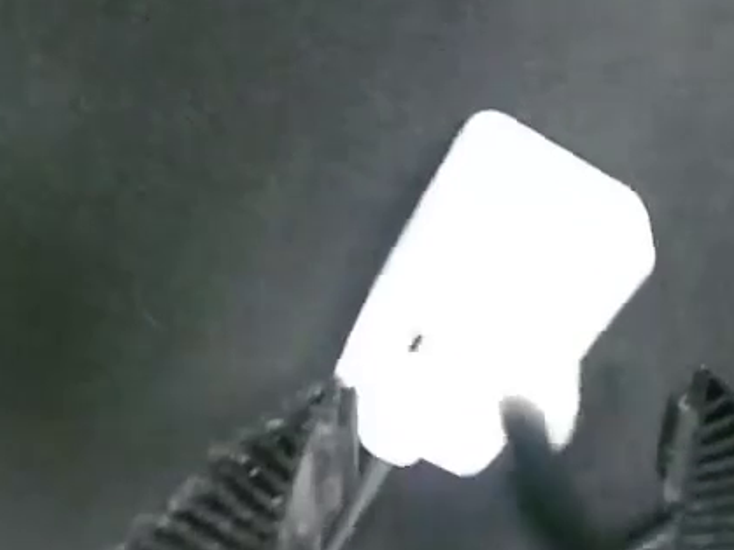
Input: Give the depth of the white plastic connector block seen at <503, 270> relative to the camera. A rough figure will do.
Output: about 12 centimeters
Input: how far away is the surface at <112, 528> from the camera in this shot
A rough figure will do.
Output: about 15 centimeters
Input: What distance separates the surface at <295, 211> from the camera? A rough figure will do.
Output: about 13 centimeters
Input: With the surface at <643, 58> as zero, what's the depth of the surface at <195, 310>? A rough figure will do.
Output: about 2 centimeters
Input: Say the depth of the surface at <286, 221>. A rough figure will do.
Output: about 13 centimeters
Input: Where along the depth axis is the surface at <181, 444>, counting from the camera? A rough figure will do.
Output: about 15 centimeters
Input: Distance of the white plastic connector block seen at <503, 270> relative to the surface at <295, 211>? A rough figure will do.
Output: about 3 centimeters
